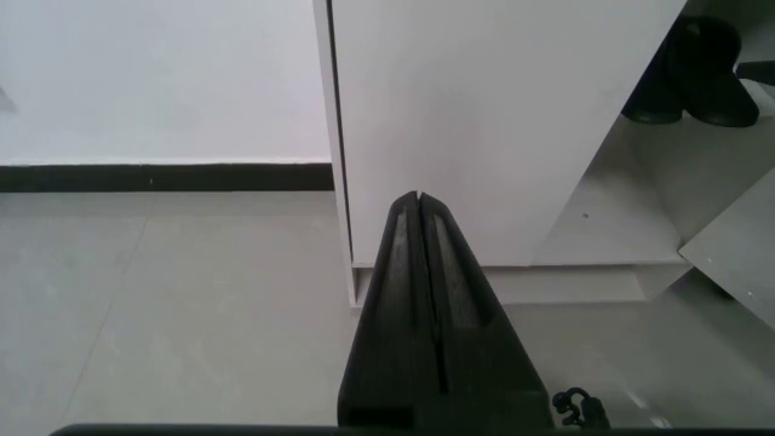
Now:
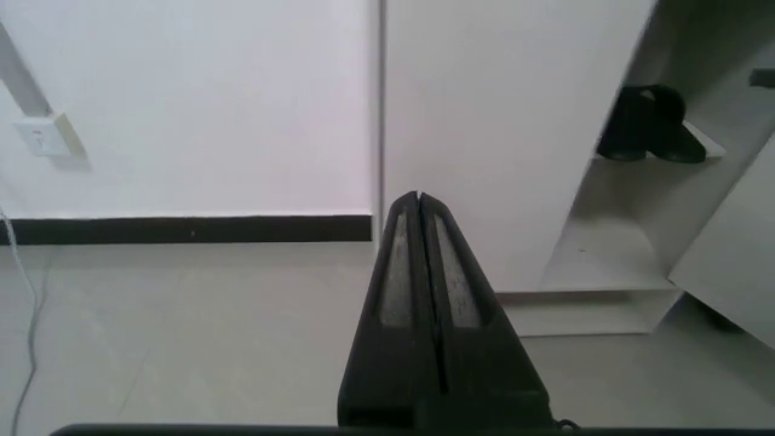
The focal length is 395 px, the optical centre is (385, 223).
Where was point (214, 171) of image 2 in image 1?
[164, 113]
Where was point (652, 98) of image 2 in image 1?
[697, 33]
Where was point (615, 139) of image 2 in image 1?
[646, 97]
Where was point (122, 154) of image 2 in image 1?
[50, 91]
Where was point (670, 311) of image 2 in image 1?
[674, 284]
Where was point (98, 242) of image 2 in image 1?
[46, 190]
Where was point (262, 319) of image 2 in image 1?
[229, 280]
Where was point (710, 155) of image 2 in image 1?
[763, 115]
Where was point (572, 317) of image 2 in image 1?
[566, 284]
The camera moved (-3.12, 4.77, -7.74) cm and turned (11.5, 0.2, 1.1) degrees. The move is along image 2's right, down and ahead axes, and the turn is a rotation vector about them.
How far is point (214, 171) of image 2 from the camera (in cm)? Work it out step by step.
Match in image 1: (164, 113)
Lens distortion: small
With the camera's turn undone = (164, 113) rotated by (-11.5, -0.2, -1.1) degrees = (168, 199)
Parallax in x = 168 - 214 = -46 px
Pixels from centre = 168 - 385 = -217 px
Depth = (focal length · move right - pixels from centre · move ahead) / parallax = (395 · (-3.12) - (-217) · (-7.74)) / (-46) = (-1232.4 - 1679.58) / (-46) = -2911.98 / (-46) = 63.3 cm
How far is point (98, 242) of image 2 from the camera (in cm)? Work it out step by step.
Match in image 1: (46, 190)
Lens distortion: small
With the camera's turn undone = (46, 190) rotated by (-11.5, -0.2, -1.1) degrees = (42, 276)
Parallax in x = 42 - 98 = -56 px
Pixels from centre = 42 - 385 = -343 px
Depth = (focal length · move right - pixels from centre · move ahead) / parallax = (395 · (-3.12) - (-343) · (-7.74)) / (-56) = (-1232.4 - 2654.82) / (-56) = -3887.22 / (-56) = 69.4 cm
